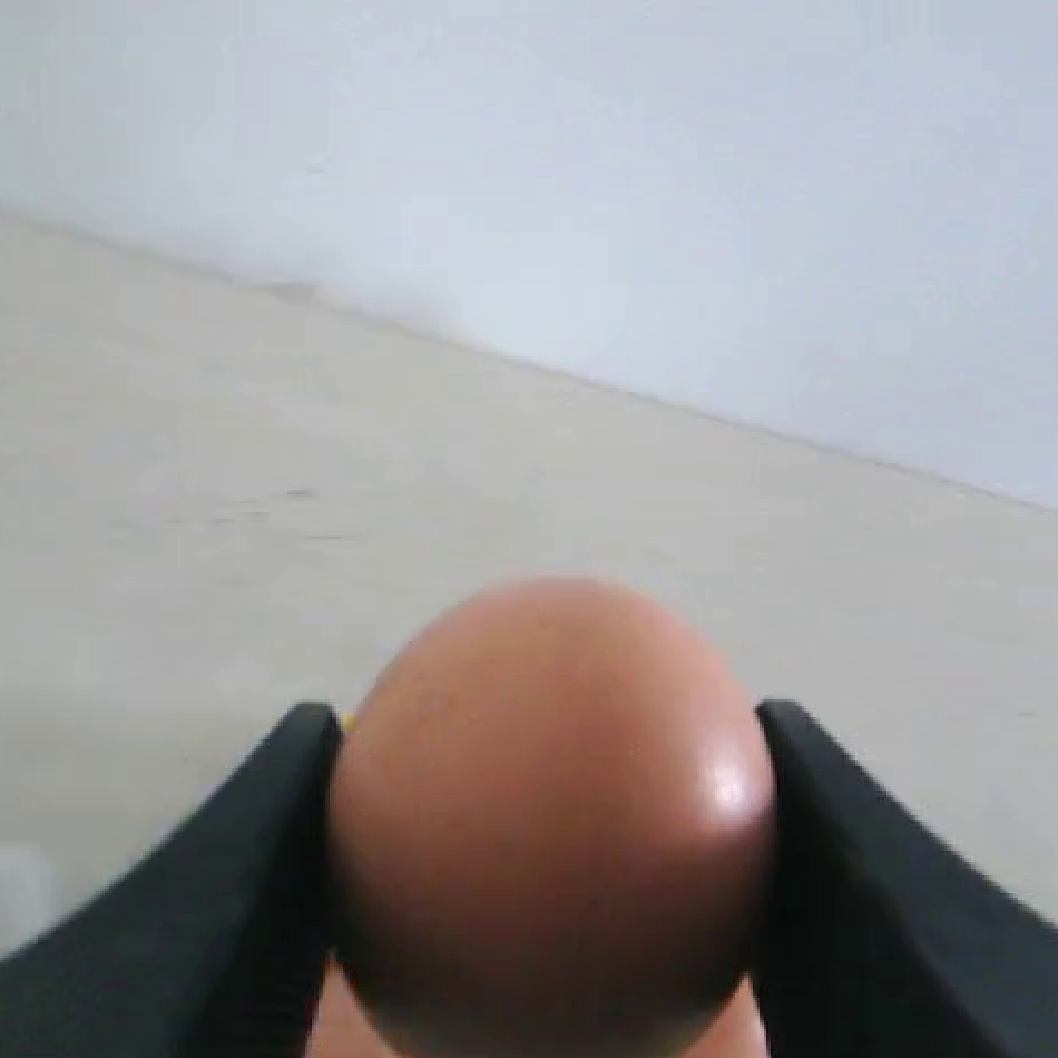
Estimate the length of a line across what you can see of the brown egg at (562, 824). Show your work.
Real size ~ 3.9 cm
Edge pixels: (328, 824), (774, 824)
Apparent size = 774 - 328 = 446 px
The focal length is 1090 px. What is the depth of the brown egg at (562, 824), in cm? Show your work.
Depth = focal length * real size / apparent size = 1090 * 3.9 / 446 = 9.5 cm
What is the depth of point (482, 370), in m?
0.546
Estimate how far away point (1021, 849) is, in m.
0.497
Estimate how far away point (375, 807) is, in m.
0.092
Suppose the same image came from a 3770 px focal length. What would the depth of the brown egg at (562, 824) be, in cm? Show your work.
Depth = focal length * real size / apparent size = 3770 * 3.9 / 446 = 33.0 cm
